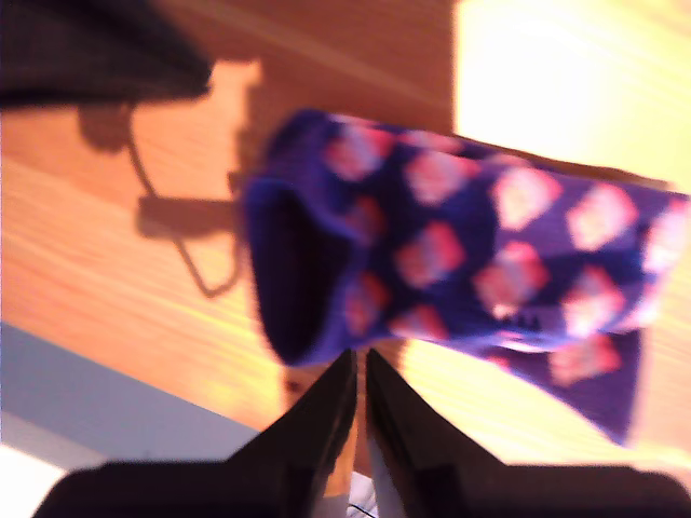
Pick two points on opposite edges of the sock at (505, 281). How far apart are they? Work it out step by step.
Actual size ≈ 13.8 cm
Opposite edges: (247, 220), (652, 316)
Apparent size = √((652 - 247)² + (316 - 220)²) = 416 px
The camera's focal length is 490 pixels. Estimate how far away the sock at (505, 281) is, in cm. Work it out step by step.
Distance from the camera = focal length · actual size / apparent size = 490 · 13.8 / 416 = 16.3 cm
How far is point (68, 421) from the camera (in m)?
0.273
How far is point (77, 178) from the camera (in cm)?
21.5
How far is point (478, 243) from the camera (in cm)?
15.3
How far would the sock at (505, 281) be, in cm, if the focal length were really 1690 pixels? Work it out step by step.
Distance from the camera = focal length · actual size / apparent size = 1690 · 13.8 / 416 = 56.1 cm
